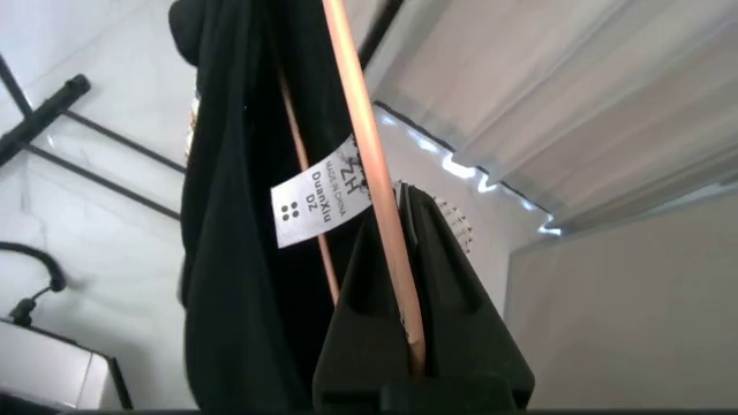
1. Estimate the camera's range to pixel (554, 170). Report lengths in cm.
157cm
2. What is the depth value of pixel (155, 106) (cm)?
120cm
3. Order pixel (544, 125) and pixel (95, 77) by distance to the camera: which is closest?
pixel (95, 77)
